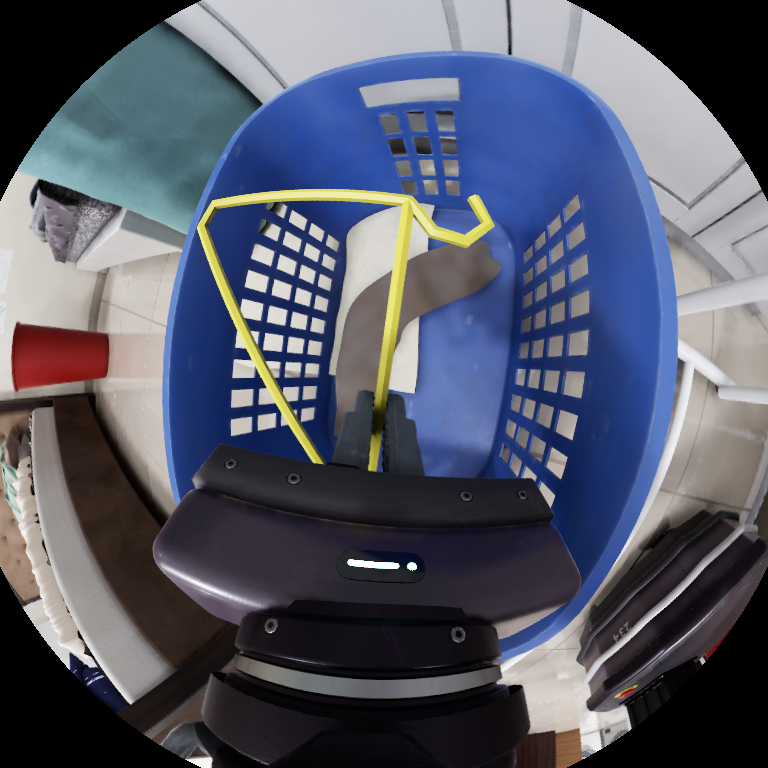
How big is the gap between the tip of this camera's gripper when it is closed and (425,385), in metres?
0.227

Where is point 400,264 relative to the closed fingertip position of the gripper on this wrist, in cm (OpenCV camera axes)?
(1.2, -7.9, -3.4)

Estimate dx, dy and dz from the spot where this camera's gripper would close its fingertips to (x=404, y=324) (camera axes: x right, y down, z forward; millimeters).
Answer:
(33, -101, 203)

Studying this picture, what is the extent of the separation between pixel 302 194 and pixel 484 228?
112mm

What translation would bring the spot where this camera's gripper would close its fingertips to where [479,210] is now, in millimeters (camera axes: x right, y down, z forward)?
(61, -119, -40)

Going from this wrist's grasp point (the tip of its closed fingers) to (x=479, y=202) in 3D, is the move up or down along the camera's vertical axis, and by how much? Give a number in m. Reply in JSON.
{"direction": "up", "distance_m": 0.124}

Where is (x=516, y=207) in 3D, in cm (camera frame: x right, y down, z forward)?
(18.8, -25.0, 26.8)

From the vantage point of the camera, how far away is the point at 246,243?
0.225 metres

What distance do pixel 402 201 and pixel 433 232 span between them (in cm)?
2.7

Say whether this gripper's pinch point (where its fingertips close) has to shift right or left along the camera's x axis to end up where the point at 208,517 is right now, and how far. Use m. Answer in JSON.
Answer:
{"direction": "left", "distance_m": 0.039}

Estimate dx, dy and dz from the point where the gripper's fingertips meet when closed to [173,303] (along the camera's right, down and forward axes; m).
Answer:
(-0.194, -0.090, 0.012)

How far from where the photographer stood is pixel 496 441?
1.133 feet

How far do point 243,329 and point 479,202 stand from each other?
0.535ft

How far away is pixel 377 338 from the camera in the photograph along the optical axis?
37.9 cm

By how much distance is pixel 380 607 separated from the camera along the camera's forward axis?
0.107 feet

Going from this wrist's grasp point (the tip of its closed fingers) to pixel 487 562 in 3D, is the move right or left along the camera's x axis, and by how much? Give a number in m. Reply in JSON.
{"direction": "right", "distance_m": 0.028}

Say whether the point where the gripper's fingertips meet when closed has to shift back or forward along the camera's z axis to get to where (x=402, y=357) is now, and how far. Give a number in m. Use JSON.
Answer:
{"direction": "forward", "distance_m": 0.215}

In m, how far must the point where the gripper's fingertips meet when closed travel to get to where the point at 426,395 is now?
0.227

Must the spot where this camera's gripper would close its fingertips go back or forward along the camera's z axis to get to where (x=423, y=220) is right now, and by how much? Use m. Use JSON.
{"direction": "back", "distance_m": 0.038}

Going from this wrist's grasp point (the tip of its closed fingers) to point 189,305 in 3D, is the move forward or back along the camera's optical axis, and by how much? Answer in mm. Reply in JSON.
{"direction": "forward", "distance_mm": 22}
